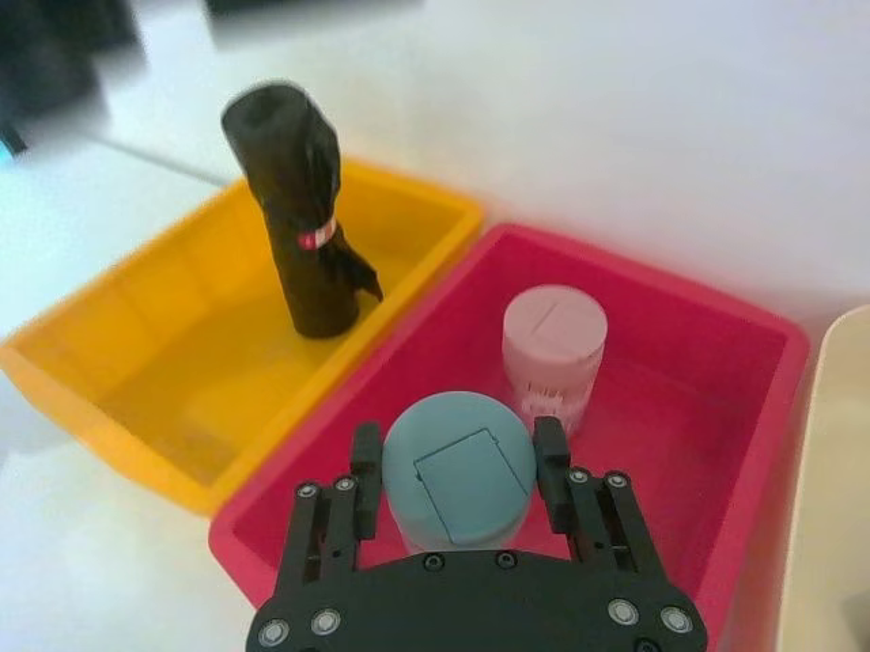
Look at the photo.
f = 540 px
### Compare the depth of the red bin and the teal-lidded jar at <454, 495>; which is closer to the camera?
A) the red bin
B) the teal-lidded jar
B

### What's the real length of the pink-lidded jar at <552, 340>, longest dimension?
A) 16 cm
B) 7 cm
C) 34 cm
B

### Give your best guess for how wide the pink-lidded jar at <552, 340> is.
A) 5 cm
B) 3 cm
A

